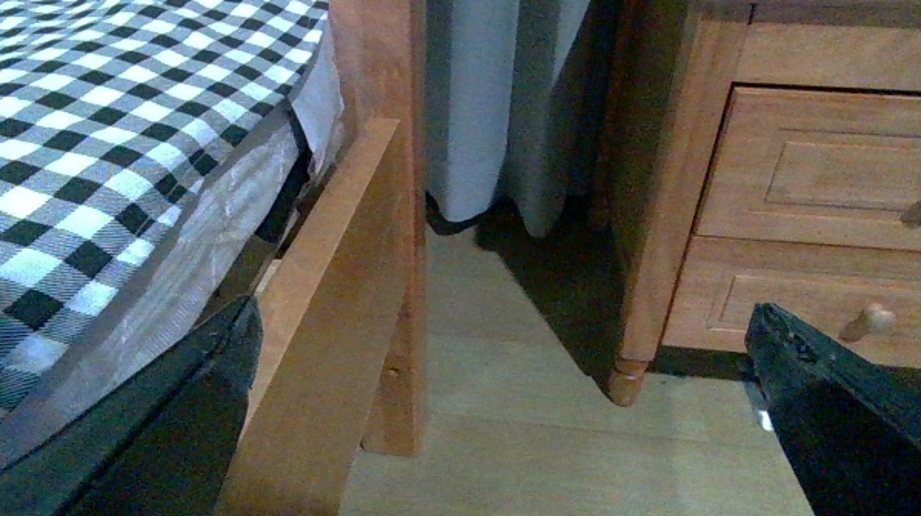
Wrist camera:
How far is the black-and-white checked cover at pixel (102, 108) laterally from where the fingertips are in metres?
The off-center distance of the black-and-white checked cover at pixel (102, 108) from the gripper centerline is 0.140 metres to the left.
By how much should the gripper move forward to bring its tips level with the black-and-white checked cover at pixel (102, 108) in metres?
The approach-axis offset between the TCP and the black-and-white checked cover at pixel (102, 108) is 0.140 metres.
